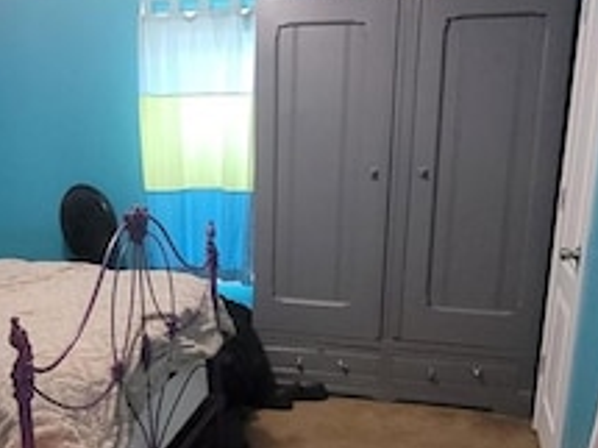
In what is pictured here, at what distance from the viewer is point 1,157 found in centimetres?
419

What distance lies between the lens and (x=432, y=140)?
3.30m

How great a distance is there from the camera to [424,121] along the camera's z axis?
3.30 meters

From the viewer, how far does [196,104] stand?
13.0ft

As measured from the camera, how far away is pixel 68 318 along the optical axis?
1.99 meters

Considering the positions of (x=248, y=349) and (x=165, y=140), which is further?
(x=165, y=140)

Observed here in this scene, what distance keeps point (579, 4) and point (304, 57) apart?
118 centimetres

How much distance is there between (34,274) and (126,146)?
1.69 metres

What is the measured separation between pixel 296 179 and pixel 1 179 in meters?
2.07

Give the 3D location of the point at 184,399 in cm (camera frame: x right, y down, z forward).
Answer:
(-42, 64, 232)

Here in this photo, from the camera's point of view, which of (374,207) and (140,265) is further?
(374,207)

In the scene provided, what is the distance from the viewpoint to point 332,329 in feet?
11.3

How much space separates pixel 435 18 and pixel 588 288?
1.58m

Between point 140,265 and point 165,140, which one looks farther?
point 165,140

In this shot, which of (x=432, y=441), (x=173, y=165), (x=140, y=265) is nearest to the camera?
(x=140, y=265)

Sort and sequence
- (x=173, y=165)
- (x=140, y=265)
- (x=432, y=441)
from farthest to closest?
1. (x=173, y=165)
2. (x=432, y=441)
3. (x=140, y=265)

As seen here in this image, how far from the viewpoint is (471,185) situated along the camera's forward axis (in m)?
3.30

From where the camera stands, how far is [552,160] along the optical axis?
10.5ft

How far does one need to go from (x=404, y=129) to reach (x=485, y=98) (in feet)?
1.21

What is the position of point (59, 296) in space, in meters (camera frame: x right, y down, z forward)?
(-0.85, 0.26, 2.25)

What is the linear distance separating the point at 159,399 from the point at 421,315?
1.69 metres

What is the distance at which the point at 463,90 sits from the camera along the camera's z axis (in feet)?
10.7

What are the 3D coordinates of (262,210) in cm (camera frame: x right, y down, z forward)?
(-21, -6, 347)
